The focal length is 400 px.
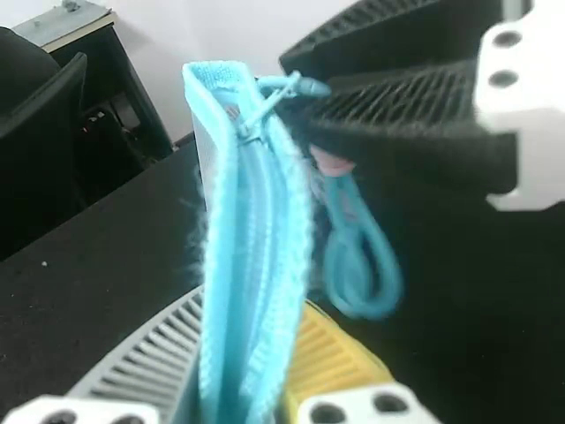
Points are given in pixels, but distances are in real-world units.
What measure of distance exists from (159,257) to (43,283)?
13.8 cm

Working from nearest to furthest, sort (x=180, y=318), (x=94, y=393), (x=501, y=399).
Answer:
1. (x=94, y=393)
2. (x=180, y=318)
3. (x=501, y=399)

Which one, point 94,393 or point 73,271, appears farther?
point 73,271

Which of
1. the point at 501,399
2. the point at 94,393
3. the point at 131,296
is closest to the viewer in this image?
the point at 94,393

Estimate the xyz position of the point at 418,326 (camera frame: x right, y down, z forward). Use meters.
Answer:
(0.099, 0.082, 0.274)

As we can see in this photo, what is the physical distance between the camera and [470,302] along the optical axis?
0.275 meters

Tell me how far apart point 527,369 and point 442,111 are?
208 millimetres

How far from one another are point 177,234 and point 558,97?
1.251ft

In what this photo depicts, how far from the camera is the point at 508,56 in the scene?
94 millimetres

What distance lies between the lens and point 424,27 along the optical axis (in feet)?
0.419

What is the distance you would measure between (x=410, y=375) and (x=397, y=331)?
0.101 feet

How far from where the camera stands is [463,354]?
0.252 meters

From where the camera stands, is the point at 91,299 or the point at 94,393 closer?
the point at 94,393

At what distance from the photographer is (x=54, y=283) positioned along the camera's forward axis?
0.428 m

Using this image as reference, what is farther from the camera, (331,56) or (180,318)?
(331,56)

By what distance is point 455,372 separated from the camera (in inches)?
9.69

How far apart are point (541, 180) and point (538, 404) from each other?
0.636 feet

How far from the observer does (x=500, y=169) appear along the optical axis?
94 mm

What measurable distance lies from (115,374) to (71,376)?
300mm

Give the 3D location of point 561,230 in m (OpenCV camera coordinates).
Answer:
(0.210, 0.018, 0.291)

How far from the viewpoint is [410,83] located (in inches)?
4.65

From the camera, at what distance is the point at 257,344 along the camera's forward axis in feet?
0.309

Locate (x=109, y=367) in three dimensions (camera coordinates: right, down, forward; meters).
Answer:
(-0.036, 0.035, 0.089)
